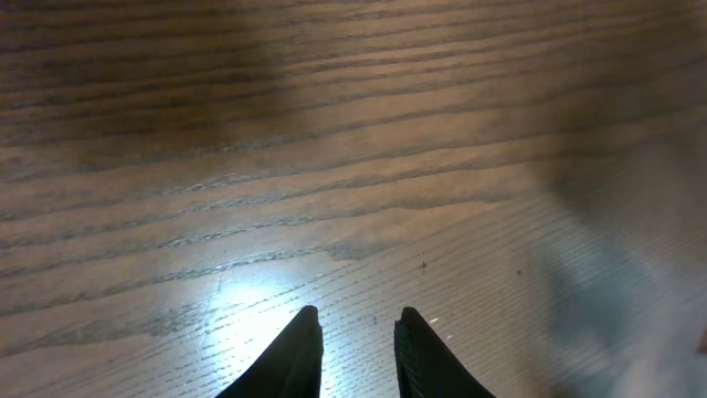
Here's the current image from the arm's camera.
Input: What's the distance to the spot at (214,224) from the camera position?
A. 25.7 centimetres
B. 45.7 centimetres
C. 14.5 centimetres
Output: C
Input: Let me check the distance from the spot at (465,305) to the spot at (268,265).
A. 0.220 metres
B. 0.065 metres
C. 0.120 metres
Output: C
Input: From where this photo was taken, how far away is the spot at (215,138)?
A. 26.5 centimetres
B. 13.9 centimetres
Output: B
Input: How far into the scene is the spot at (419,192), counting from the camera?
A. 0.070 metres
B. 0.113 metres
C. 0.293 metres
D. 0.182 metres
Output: D
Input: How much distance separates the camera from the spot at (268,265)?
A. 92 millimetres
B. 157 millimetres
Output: B
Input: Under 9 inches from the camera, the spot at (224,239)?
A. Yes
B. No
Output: A
